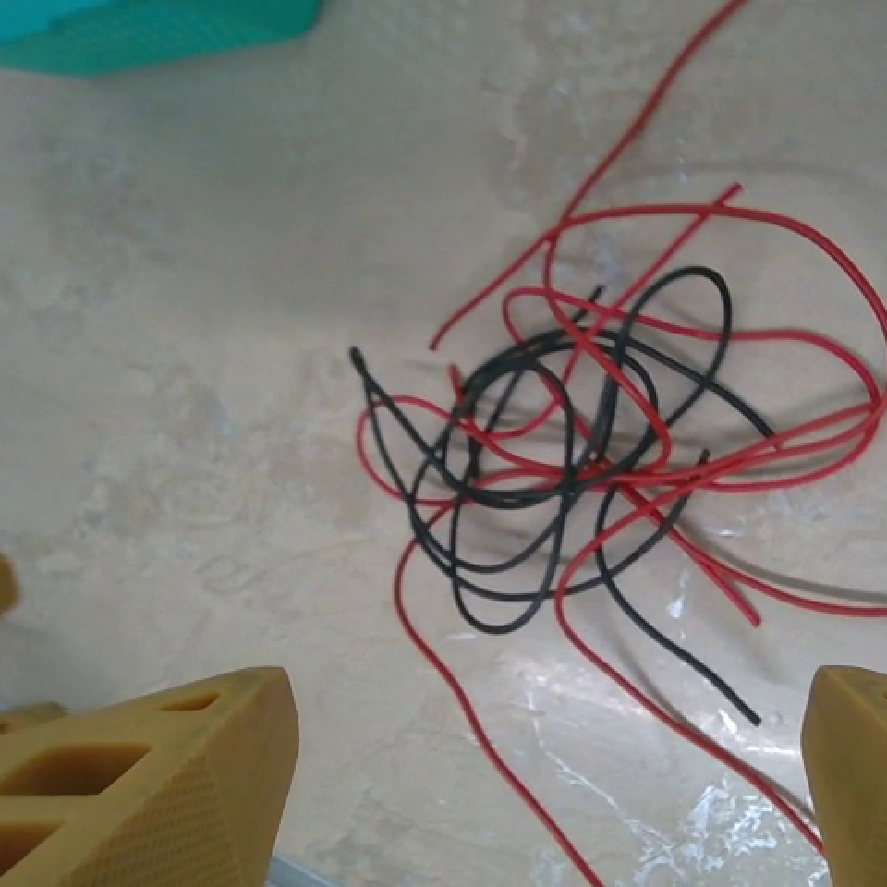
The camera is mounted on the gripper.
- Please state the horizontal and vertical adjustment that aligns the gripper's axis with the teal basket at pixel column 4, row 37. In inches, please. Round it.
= left: 8, then up: 3
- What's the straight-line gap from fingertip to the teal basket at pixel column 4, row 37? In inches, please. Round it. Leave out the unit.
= 13
